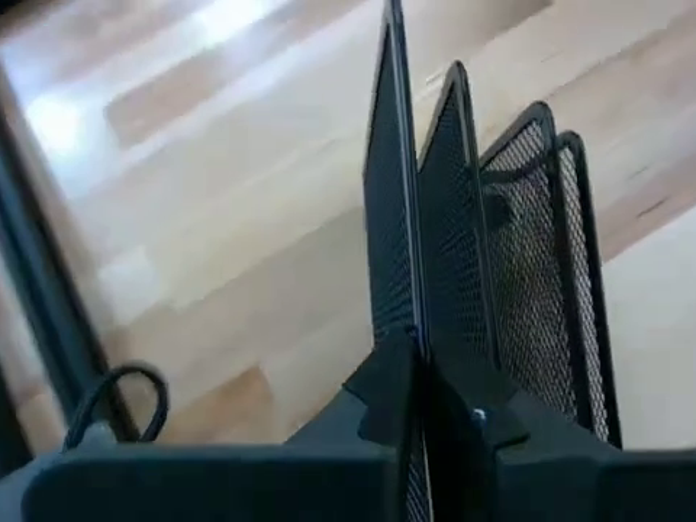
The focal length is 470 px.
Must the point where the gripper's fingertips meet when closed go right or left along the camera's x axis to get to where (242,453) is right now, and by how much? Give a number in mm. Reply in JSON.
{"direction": "left", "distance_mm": 24}

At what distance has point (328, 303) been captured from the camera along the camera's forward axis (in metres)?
0.25

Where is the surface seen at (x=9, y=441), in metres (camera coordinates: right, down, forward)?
(-0.177, 0.095, 0.252)

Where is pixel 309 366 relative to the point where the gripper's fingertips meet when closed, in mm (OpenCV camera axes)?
(-35, 33, 131)

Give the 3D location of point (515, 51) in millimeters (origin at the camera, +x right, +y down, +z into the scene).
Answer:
(95, -119, 262)

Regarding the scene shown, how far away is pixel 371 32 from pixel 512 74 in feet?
0.28

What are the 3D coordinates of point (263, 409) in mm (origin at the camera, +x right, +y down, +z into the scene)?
(-43, 75, 238)

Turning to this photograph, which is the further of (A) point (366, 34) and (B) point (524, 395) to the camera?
(A) point (366, 34)

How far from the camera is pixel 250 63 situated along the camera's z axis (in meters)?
0.28

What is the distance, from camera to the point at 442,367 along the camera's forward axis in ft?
0.27

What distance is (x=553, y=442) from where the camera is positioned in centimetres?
5.7

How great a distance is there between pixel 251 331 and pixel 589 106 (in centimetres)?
21.8

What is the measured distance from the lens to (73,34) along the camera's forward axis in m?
0.31

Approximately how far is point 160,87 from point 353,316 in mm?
183

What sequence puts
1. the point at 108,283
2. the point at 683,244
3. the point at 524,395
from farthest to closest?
the point at 108,283, the point at 683,244, the point at 524,395

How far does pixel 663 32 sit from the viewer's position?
0.25m

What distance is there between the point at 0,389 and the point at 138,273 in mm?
95

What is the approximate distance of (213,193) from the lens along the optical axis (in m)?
0.27

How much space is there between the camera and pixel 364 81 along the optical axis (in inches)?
10.69

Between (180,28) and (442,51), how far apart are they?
0.535 ft

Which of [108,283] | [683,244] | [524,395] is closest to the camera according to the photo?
[524,395]

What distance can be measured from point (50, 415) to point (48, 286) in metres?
0.07

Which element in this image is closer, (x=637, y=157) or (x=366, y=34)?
(x=637, y=157)

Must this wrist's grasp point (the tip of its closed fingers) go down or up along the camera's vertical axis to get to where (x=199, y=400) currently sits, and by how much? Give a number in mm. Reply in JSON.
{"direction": "down", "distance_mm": 52}

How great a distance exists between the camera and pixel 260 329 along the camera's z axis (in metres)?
0.25

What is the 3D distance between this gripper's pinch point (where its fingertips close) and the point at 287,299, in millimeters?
148
